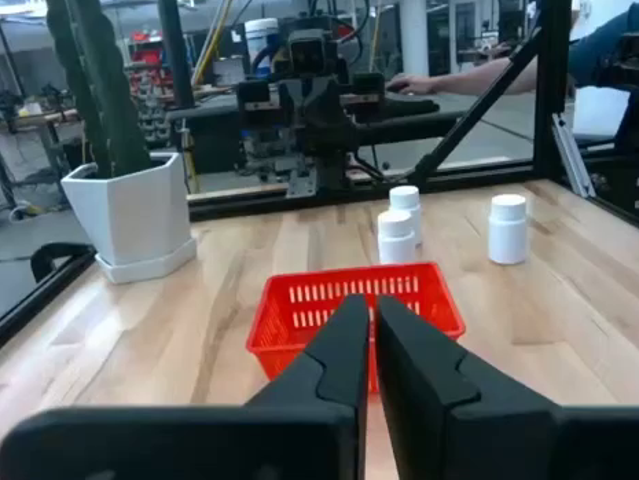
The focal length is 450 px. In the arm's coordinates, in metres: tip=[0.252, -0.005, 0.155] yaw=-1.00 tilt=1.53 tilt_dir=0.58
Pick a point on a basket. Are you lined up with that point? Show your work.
Basket: at (283, 329)
Going straight down, the gripper lands: below the image
Error right in the image ≈ -0.072 m
Error up in the image ≈ 0.238 m
Image right, in the arm's axes = (cos(yaw), sin(yaw)) = (cos(-1.00), sin(-1.00)) = (0.540, -0.841)
Image up, in the arm's axes = (-sin(yaw), cos(yaw)) = (0.841, 0.540)
Move = error right × image right + error up × image up = -0.072 × (0.540, -0.841) + 0.238 × (0.841, 0.540) = (0.161, 0.189) m
New position = tip + move = (0.252, -0.005) + (0.161, 0.189) = (0.413, 0.184) m
Length of the move = √(0.161² + 0.189²) = 0.248 m
Lined up (within 0.02 m)? 0.248 ≥ 0.02, so no
